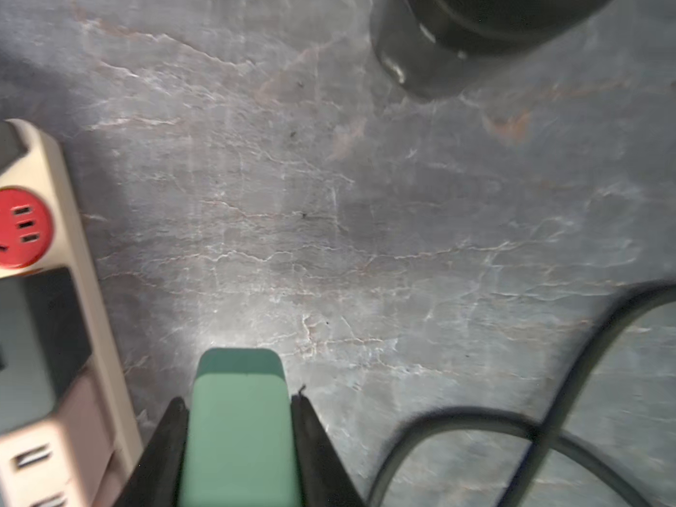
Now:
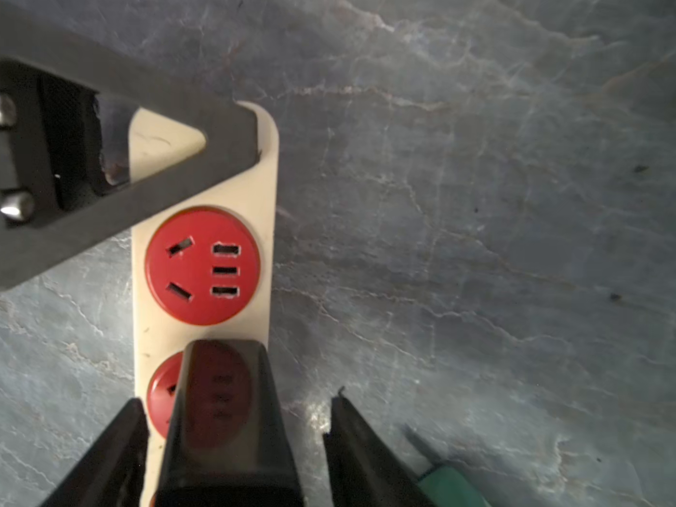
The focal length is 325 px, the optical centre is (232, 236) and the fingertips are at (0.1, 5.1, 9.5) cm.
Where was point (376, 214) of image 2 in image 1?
[159, 202]
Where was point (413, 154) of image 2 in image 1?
[170, 155]
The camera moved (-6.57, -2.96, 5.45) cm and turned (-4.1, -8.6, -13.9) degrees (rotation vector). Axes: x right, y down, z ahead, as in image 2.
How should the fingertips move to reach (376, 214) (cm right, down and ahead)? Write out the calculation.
Same point in image 1: (159, 202)
Lens distortion: small
Without the rotation = (159, 202) rotated by (4.1, 8.6, 13.9) degrees = (221, 169)
Shift in x = 221 - 376 = -155 px
Pixels from centre = 221 - 232 = -11 px
Depth = (focal length * move right - pixels from centre * move ahead) / shift = (325 * (-6.57) - (-11) * 5.45) / (-155) = (-2135.25 - (-59.95)) / (-155) = -2075.3 / (-155) = 13.4 cm
Right of the camera = (x - centre x) * depth / focal length = (376 - 232) * 13.4 / 325 = 5.9 cm
Down from the camera = (y - centre y) * depth / focal length = (214 - 236) * 13.4 / 325 = -0.9 cm
Offset = (right, down, depth) - fingertips = (5.9, -0.9, 13.4) - (0.1, 5.1, 9.5) = (5.8, -6.0, 3.9) cm
Between the fingers? no
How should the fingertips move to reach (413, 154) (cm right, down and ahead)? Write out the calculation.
Same point in image 1: (170, 155)
Lens distortion: small
Without the rotation = (170, 155) rotated by (4.1, 8.6, 13.9) degrees = (242, 124)
Shift in x = 242 - 413 = -171 px
Pixels from centre = 242 - 232 = 10 px
Depth = (focal length * move right - pixels from centre * move ahead) / shift = (325 * (-6.57) - 10 * 5.45) / (-171) = (-2135.25 - 54.5) / (-171) = -2189.75 / (-171) = 12.8 cm
Right of the camera ≈ 7.1 cm
Down from the camera ≈ -3.0 cm
Offset = (right, down, depth) - fingertips = (7.1, -3.0, 12.8) - (0.1, 5.1, 9.5) = (7.0, -8.1, 3.3) cm
Between the fingers? no
